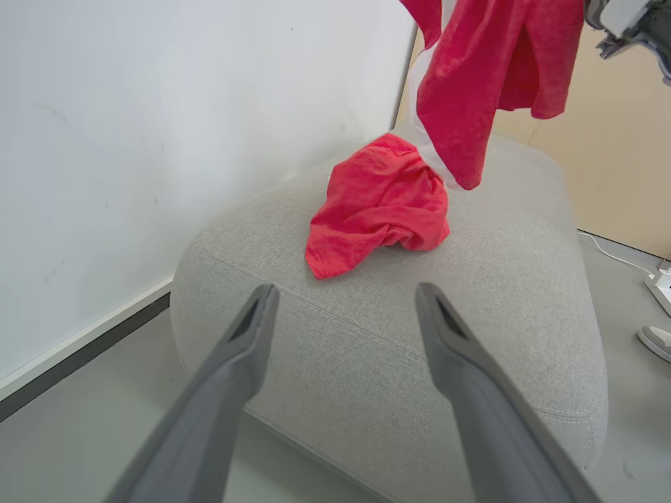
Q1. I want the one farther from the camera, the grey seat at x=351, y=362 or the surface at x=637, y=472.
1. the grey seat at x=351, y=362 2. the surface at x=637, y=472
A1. 2

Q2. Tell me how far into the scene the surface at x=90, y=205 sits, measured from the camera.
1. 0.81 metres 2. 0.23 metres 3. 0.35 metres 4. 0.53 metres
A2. 4

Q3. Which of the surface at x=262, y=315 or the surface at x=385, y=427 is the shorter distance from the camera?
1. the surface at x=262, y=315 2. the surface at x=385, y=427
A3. 1

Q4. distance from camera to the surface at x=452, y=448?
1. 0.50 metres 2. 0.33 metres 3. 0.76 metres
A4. 2

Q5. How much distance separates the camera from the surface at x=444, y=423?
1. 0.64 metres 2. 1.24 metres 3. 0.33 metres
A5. 3

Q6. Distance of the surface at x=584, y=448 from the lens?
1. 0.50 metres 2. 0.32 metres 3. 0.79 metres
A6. 2

